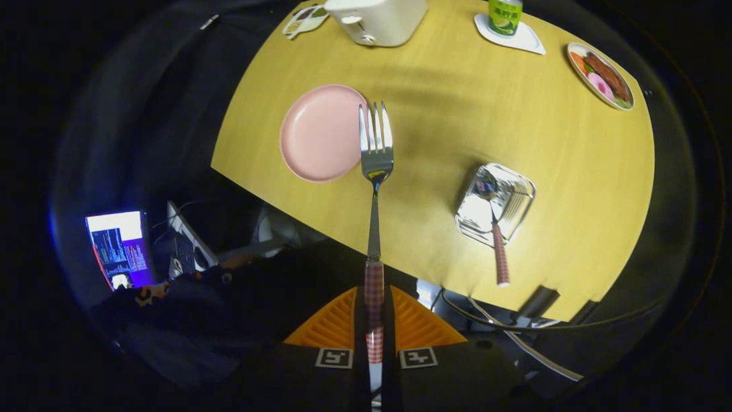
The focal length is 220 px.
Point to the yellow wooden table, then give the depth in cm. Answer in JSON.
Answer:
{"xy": [451, 123], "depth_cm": 32.3}

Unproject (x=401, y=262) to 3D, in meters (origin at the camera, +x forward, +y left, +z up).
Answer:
(0.389, -0.065, -0.120)

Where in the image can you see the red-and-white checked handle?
(375,295)

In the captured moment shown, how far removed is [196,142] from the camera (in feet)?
2.651

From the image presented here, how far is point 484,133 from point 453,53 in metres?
0.200

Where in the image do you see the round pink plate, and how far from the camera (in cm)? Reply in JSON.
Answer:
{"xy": [319, 132], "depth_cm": 40.9}

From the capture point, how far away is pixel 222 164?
0.574 m

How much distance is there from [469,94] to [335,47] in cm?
34.1

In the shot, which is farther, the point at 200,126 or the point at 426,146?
the point at 200,126

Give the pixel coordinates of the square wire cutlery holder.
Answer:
(495,204)

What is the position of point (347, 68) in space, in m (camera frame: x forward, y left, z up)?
(0.379, 0.044, 0.335)

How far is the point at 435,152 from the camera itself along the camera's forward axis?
34.2cm

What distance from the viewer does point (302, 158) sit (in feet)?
1.406

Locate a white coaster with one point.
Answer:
(527, 41)

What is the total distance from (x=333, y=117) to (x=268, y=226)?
3.954 feet

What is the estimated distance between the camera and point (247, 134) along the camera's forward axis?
20.16 inches

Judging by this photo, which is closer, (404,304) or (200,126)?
(404,304)

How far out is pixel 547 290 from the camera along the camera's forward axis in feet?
0.875

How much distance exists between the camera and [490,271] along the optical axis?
12.72 inches

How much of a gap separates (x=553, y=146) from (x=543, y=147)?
0.022m

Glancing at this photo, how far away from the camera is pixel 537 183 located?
0.277 m

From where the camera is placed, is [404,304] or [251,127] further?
[251,127]
